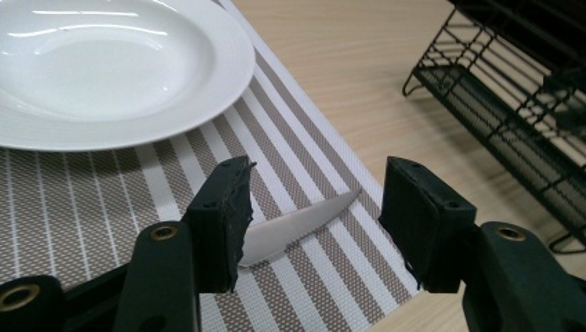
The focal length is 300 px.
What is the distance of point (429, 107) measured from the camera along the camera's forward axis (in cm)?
31.8

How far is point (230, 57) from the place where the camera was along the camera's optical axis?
230mm

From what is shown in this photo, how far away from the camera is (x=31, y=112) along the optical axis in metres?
0.177

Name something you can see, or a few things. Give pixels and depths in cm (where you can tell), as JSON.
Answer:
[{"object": "black wire rack", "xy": [512, 104]}, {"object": "white plate", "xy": [104, 68], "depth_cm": 22.5}, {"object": "blade", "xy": [304, 222], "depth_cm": 18.8}]

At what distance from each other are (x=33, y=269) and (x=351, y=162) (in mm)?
199

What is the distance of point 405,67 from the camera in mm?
362

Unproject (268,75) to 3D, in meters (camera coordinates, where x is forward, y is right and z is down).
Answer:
(0.280, -0.023, -0.085)

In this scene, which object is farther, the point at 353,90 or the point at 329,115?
the point at 353,90

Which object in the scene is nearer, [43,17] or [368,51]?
[43,17]

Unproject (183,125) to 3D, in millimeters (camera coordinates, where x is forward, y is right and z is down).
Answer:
(171, -63, -23)

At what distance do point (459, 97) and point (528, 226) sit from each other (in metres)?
0.128

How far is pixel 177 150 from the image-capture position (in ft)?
0.659

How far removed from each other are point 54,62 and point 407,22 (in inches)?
17.65

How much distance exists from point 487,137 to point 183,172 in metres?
0.245

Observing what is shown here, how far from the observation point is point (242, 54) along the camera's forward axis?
0.760 ft

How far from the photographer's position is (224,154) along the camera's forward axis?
20.8 centimetres

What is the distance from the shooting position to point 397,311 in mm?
169

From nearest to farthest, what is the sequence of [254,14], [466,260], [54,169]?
1. [466,260]
2. [54,169]
3. [254,14]
